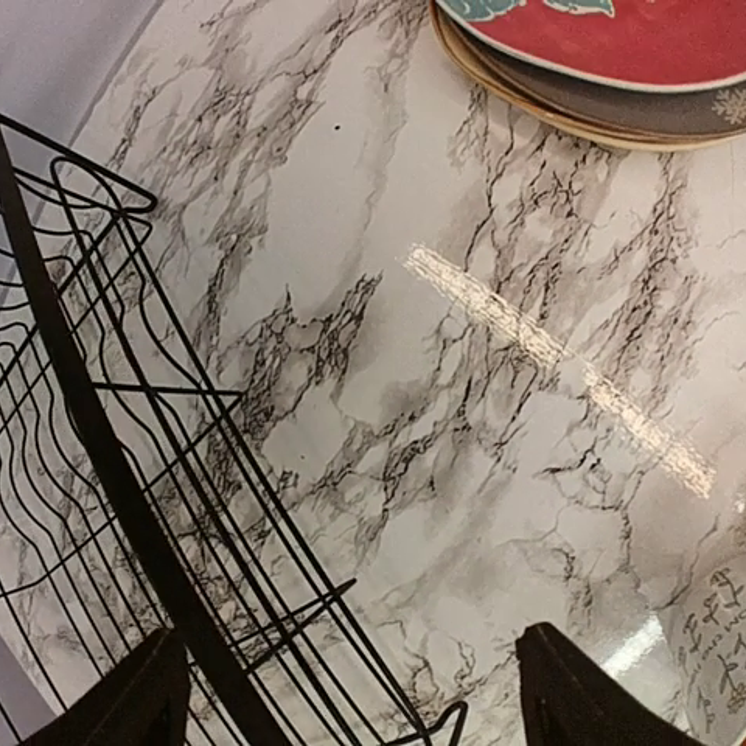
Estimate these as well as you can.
### Figure out if the end effector must move up or down in its own image frame to point at the red plate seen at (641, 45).
up

### Q: lateral offset of the red plate from the end effector's fingertips. Measure in centimeters.
right 12.9

### Along the approach axis only, how far from the fingertips to the red plate? Measure in centimeters. Just the number.
15.9

